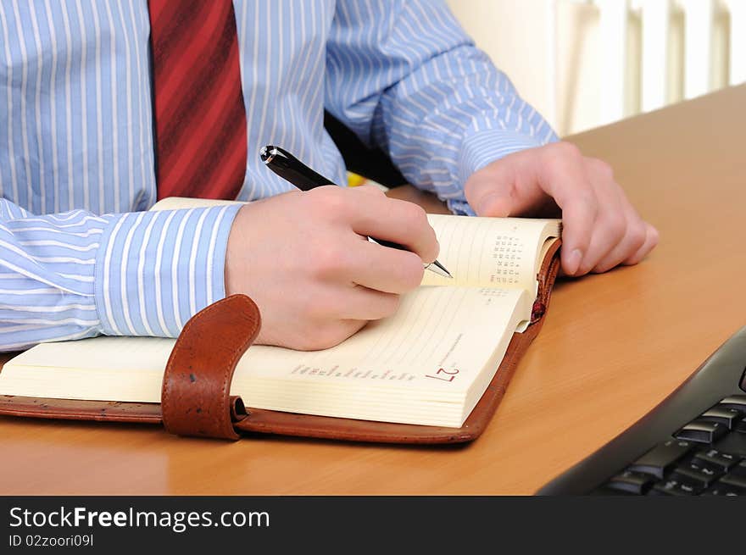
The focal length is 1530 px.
Operator: Between the black pen at (x=319, y=180) and the keyboard key at (x=661, y=457), what's the distance? (Unit: millimetres) Leave out the unit.
Robot: 297
Operator: Quick one: the black pen nearer the lens than the keyboard key at (x=661, y=457)? Write 1 for yes and 0 for no.
Robot: 0
Operator: What's the distance to the surface at (x=519, y=168) from the camera position? (Unit: millimetres) Leave out the unit.
Robot: 935
Operator: How far back from the lens is the surface at (x=479, y=342)? (Unit: millimetres) Leave out the unit.
Robot: 730
Operator: What depth does the camera see the surface at (x=299, y=237) at? (Unit: millimetres) Leave out the unit.
Robot: 741
Operator: Under 400 millimetres from the camera, the surface at (x=619, y=290)? Write 1 for yes and 0 for no.
Robot: 0
